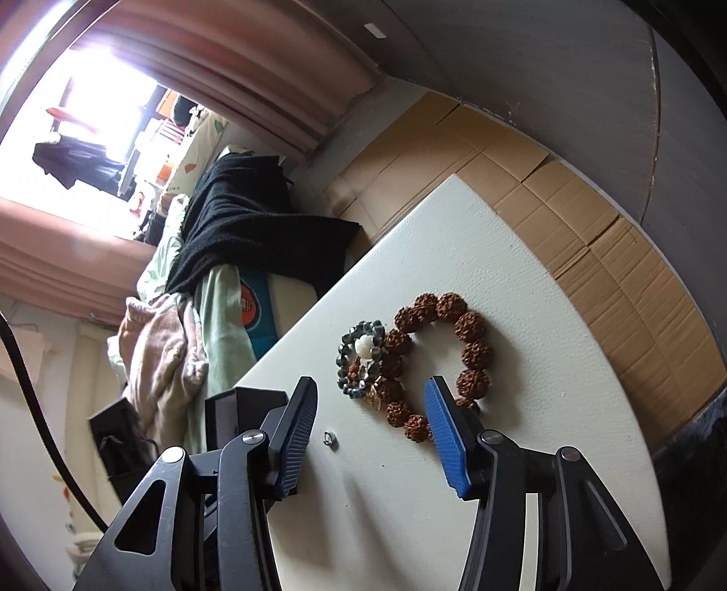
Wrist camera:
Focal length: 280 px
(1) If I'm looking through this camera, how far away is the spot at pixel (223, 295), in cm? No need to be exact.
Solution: 56 cm
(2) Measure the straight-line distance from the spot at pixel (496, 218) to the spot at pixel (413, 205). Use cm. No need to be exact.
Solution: 70 cm
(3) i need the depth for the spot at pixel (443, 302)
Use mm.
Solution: 164 mm
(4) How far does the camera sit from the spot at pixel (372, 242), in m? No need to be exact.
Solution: 0.88 m
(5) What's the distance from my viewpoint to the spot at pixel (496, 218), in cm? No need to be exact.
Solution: 17 cm
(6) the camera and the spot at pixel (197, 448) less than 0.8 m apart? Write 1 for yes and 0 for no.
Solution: 1
